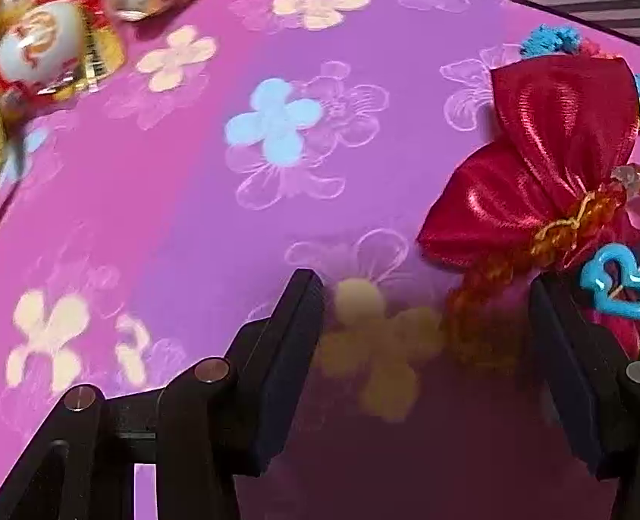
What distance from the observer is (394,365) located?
13.0 centimetres

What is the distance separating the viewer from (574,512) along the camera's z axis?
0.10 metres

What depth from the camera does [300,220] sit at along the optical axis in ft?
0.50

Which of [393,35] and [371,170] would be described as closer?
[371,170]

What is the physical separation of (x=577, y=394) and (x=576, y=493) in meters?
0.05

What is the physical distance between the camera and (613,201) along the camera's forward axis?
0.10 metres

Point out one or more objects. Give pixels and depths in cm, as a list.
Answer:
- red satin bow [544,146]: 11.8 cm

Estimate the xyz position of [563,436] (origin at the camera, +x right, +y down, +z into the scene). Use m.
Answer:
(0.064, 0.052, 0.111)

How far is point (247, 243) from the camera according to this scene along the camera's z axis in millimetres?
155

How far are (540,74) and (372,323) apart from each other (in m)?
0.09

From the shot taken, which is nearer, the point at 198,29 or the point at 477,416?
the point at 477,416

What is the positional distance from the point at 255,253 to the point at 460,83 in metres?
0.10

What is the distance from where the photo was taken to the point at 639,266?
3.98 inches

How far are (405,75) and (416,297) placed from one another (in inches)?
3.48

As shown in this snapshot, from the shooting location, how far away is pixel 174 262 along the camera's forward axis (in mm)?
157

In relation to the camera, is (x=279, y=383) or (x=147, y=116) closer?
(x=279, y=383)

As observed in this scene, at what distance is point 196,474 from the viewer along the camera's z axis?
65 millimetres

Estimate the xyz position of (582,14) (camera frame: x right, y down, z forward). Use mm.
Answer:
(110, -103, 157)
